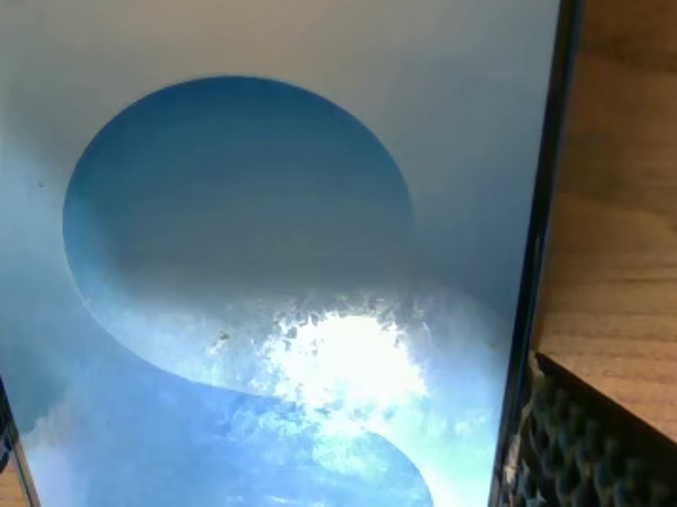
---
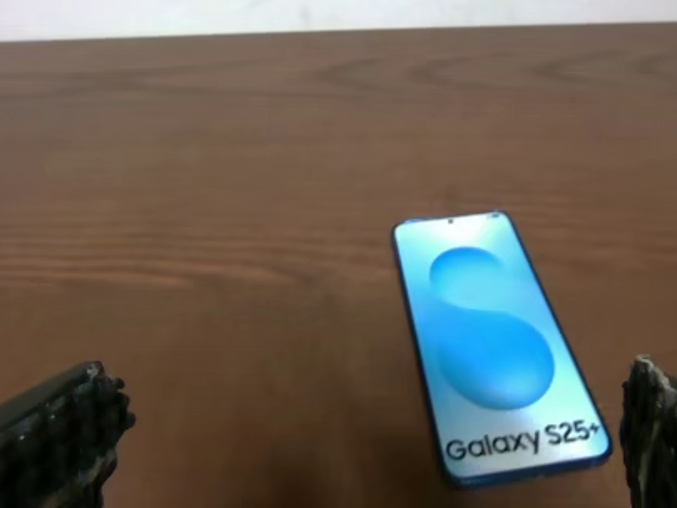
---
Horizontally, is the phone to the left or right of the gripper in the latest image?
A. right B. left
A.
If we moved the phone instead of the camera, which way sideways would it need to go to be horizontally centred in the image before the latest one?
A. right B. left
A.
